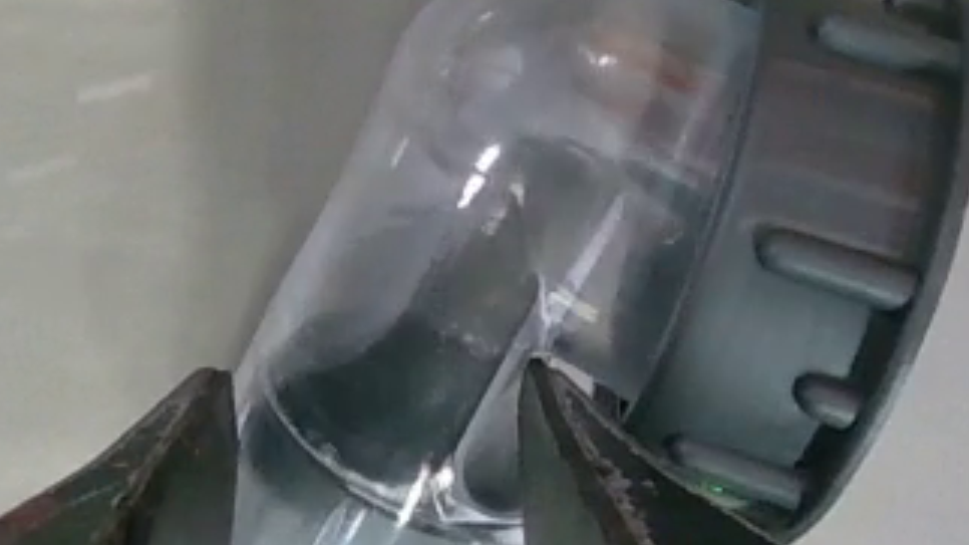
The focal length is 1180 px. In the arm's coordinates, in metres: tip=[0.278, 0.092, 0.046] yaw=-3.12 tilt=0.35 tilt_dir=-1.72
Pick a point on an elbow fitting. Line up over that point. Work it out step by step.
Elbow fitting: pixel (501, 191)
Where the gripper would land: (379, 389)
Offset right in the image ≈ 0.014 m
Offset up in the image ≈ 0.027 m
Image right, in the arm's axes = (cos(yaw), sin(yaw)) = (cos(-3.12), sin(-3.12)) = (-1.000, -0.022)
Image up, in the arm's axes = (-sin(yaw), cos(yaw)) = (0.022, -1.000)
Move = offset right × image right + offset up × image up = 0.014 × (-1.000, -0.022) + 0.027 × (0.022, -1.000) = (-0.013, -0.027) m
New position = tip + move = (0.278, 0.092) + (-0.013, -0.027) = (0.265, 0.065) m
Distance to move = √((-0.013)² + (-0.027)²) = 0.030 m
Lined up before the move (within 0.02 m)? 0.030 ≥ 0.02, so no
